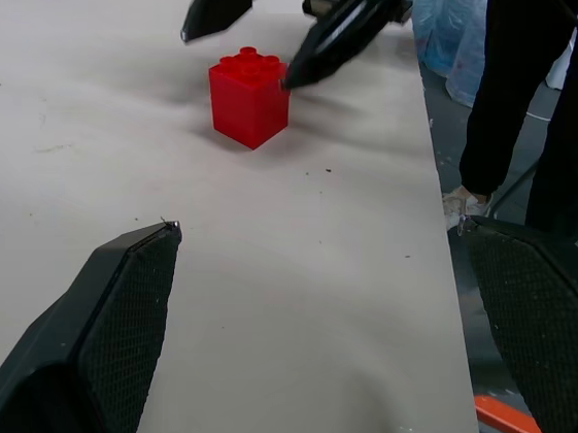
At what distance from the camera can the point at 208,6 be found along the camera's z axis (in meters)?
0.229

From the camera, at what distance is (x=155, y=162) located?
0.698 feet

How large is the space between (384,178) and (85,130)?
6.67 inches

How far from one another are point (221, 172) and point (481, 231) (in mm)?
143

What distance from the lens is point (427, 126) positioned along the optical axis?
25.0 cm

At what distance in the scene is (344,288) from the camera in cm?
16.2

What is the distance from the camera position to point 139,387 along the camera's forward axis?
2.90 inches

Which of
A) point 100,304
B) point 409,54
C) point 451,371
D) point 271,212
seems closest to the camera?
point 100,304

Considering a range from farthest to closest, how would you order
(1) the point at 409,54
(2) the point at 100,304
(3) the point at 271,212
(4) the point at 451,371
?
(1) the point at 409,54 > (3) the point at 271,212 > (4) the point at 451,371 > (2) the point at 100,304

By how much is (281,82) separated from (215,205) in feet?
0.215

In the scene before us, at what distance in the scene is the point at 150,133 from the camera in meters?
0.229

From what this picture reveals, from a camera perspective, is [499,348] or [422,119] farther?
[422,119]

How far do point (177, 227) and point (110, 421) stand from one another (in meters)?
0.049

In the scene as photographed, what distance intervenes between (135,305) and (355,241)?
0.402ft

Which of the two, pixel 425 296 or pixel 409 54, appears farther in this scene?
pixel 409 54

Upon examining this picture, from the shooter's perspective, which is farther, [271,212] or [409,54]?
[409,54]

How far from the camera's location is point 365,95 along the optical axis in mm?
272

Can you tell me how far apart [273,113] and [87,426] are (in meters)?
0.184

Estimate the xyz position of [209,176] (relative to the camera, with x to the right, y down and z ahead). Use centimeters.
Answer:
(-4.1, -2.0, 20.7)

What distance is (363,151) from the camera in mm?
229

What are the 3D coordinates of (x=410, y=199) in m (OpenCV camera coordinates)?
(0.061, -0.009, 0.204)

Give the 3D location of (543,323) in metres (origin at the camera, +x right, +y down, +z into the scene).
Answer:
(0.045, 0.019, 0.072)

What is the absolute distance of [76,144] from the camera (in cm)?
21.9
